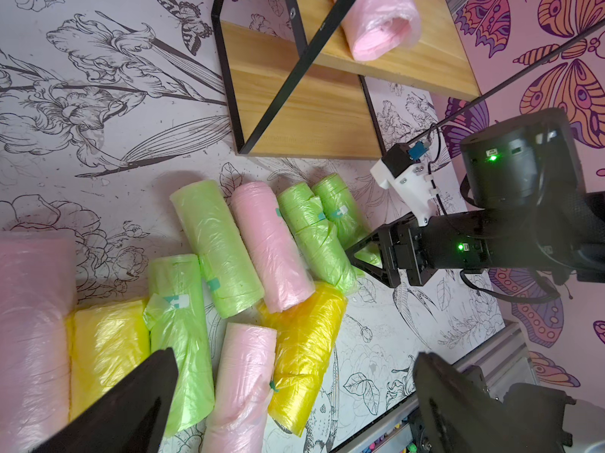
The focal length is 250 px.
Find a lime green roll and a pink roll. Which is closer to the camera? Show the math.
Lime green roll: pixel (174, 310), depth ≈ 21.7 cm
Pink roll: pixel (269, 242), depth ≈ 28.4 cm
Depths: 21.7 < 28.4
Answer: lime green roll
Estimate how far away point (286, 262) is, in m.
0.288
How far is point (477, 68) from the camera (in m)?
0.610
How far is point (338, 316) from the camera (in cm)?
30.6
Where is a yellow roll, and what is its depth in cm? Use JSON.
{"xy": [307, 326], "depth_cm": 28.2}
